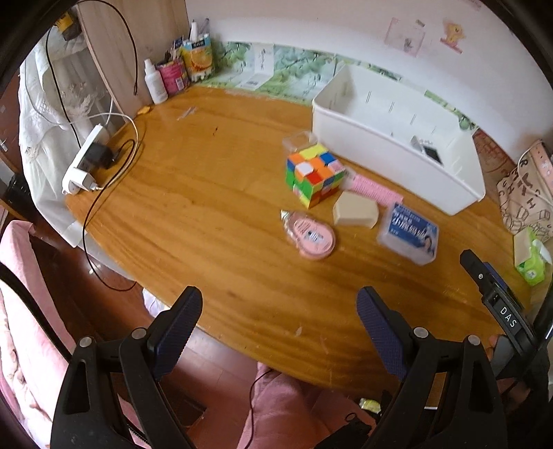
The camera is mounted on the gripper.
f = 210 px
> Suppose the white bin at column 367, row 117 gets flicked horizontally so it crosses the whole picture before leaving. Does it go right or left?
left
> In the image, which direction should the blue label at column 408, row 226 be nudged to increase its distance from the pink round tape dispenser at column 314, row 237, right or left?
right
